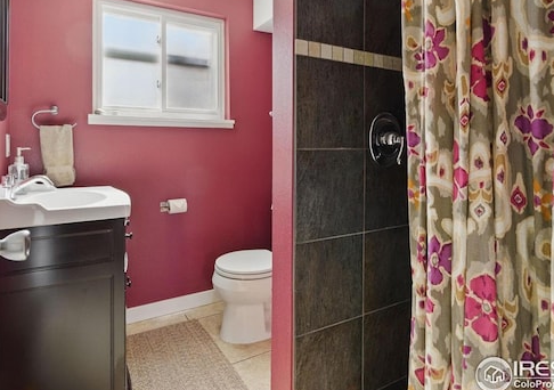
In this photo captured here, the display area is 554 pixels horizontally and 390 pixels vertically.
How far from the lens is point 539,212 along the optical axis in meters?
0.81

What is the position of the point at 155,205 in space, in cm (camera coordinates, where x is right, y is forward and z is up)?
(-81, 218, -7)

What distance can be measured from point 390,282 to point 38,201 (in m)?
1.50

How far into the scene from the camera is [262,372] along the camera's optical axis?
1767 mm

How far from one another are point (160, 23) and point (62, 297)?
5.92ft

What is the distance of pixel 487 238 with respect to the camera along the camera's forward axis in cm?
81

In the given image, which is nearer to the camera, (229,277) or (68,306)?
(68,306)

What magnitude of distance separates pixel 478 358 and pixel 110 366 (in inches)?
51.6

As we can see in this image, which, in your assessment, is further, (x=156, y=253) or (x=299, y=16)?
(x=156, y=253)

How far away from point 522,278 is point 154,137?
78.3 inches

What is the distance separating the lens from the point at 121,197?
1.49 m

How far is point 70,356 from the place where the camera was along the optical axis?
129cm

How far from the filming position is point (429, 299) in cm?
92

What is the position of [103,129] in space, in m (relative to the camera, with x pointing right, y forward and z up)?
(-1.08, 1.98, 0.41)

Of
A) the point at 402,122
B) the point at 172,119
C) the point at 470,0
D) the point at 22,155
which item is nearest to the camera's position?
the point at 470,0

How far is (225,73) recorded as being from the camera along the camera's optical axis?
7.81 feet

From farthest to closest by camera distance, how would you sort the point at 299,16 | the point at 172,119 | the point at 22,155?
the point at 172,119
the point at 22,155
the point at 299,16

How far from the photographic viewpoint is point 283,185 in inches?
42.0

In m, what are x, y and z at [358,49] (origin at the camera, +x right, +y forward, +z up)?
(0.27, 1.12, 0.49)

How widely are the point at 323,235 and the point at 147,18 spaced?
6.39 ft

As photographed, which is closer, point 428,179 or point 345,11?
point 428,179

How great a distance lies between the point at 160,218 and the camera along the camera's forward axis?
221 cm

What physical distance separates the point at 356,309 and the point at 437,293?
1.13ft
